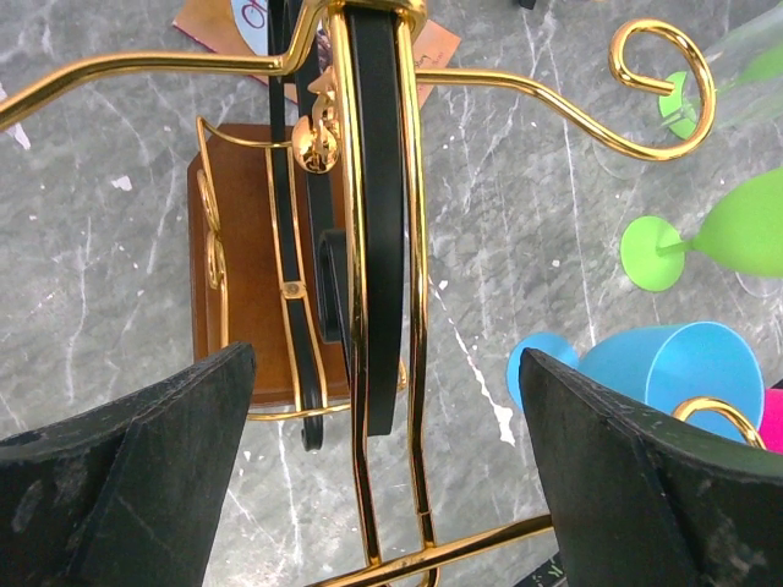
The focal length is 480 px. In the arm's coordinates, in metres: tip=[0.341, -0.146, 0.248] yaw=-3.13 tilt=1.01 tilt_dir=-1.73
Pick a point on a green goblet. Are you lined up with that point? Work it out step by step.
Green goblet: pixel (740, 235)
Going straight down, the gripper lands at: (319, 354)
Gap right in the picture ≈ 0.286 m
Gap up in the picture ≈ 0.085 m
Picture right, in the arm's axes = (cos(yaw), sin(yaw)) = (cos(-3.13), sin(-3.13)) = (-1.000, -0.012)
Picture up, in the arm's axes = (-sin(yaw), cos(yaw)) = (0.012, -1.000)
Move = gap right × picture right + gap up × picture up = 0.286 × (-1.000, -0.012) + 0.085 × (0.012, -1.000) = (-0.285, -0.088) m
Goal = tip + move = (0.341, -0.146) + (-0.285, -0.088) = (0.056, -0.234) m
Length of the move = √((-0.285)² + (-0.088)²) = 0.298 m
Lined up (within 0.02 m)? 0.298 ≥ 0.02, so no
